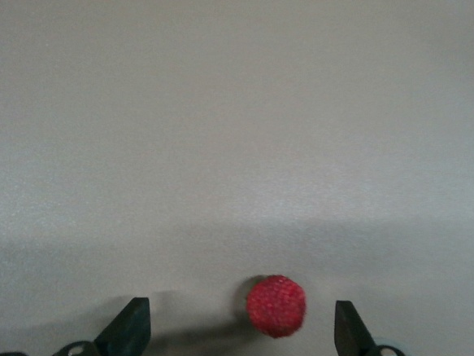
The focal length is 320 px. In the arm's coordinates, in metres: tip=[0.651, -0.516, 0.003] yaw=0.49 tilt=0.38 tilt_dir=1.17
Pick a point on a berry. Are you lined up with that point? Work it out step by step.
Berry: at (276, 305)
Where the gripper would land: (240, 315)
Error right in the image ≈ 0.016 m
Error up in the image ≈ 0.006 m
Image right, in the arm's axes = (cos(yaw), sin(yaw)) = (cos(0.49), sin(0.49)) = (0.882, 0.471)
Image up, in the arm's axes = (-sin(yaw), cos(yaw)) = (-0.471, 0.882)
Move = error right × image right + error up × image up = 0.016 × (0.882, 0.471) + 0.006 × (-0.471, 0.882) = (0.011, 0.013) m
Target = tip + move = (0.651, -0.516) + (0.011, 0.013) = (0.662, -0.503) m
Distance to move = √(0.011² + 0.013²) = 0.017 m
Lined up (within 0.02 m)? 0.017 < 0.02, so yes
